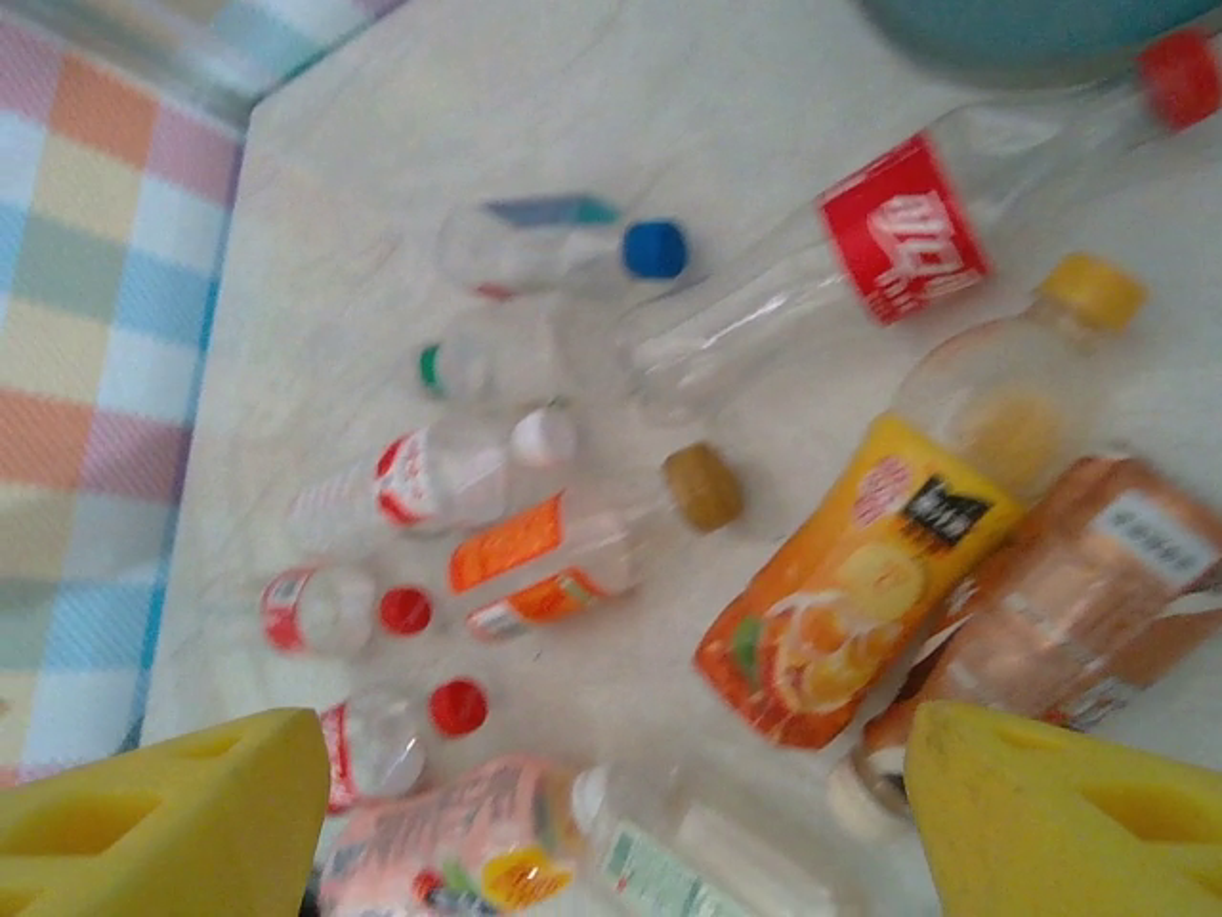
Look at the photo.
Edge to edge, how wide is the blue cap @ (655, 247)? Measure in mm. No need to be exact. 32mm.
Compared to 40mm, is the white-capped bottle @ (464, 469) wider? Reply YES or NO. YES.
